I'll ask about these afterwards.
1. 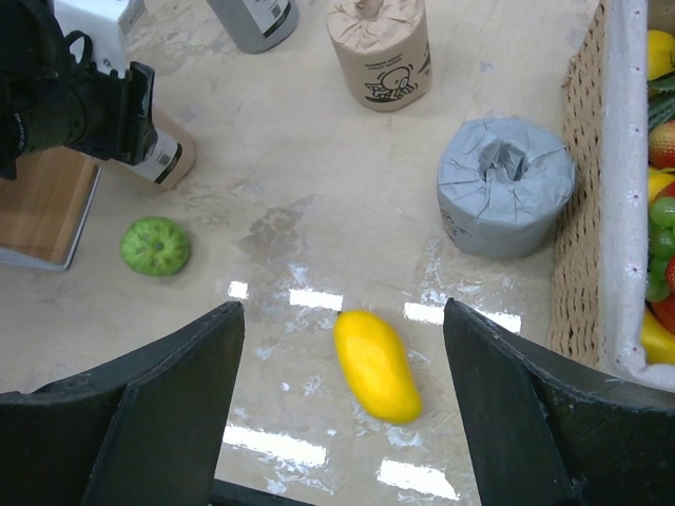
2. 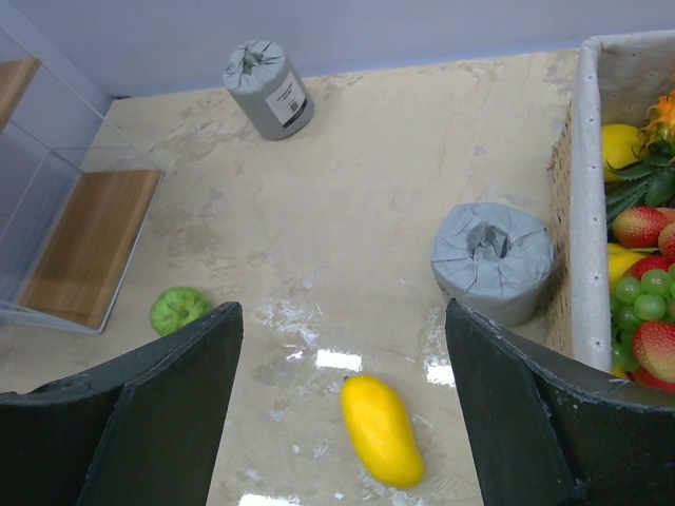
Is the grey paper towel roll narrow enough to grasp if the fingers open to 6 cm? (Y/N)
N
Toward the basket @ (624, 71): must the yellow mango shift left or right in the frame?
right
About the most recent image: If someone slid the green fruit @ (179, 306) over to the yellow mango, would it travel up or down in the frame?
down
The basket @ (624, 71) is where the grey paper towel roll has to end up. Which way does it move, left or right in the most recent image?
right
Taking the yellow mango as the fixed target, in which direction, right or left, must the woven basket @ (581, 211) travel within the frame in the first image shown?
left
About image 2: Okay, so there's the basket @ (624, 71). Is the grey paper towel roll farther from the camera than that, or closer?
farther
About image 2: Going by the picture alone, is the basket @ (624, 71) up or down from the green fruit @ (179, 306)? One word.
up
